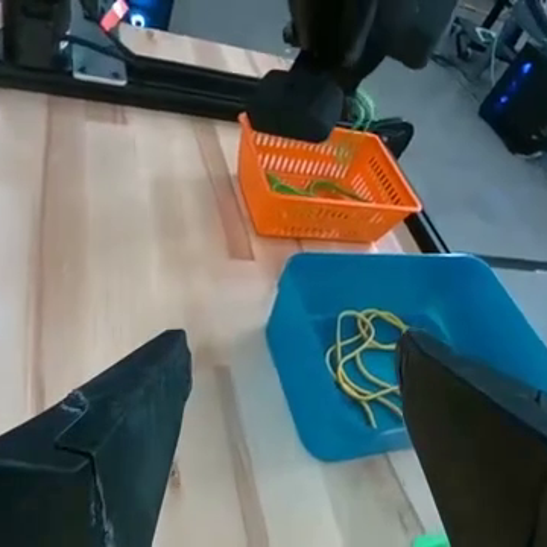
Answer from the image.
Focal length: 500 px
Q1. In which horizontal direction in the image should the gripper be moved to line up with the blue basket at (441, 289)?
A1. Right

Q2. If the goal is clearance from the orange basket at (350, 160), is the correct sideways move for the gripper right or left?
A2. Left

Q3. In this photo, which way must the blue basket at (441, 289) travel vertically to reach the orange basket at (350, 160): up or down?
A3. Up

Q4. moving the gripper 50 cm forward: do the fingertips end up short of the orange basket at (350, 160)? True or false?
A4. False

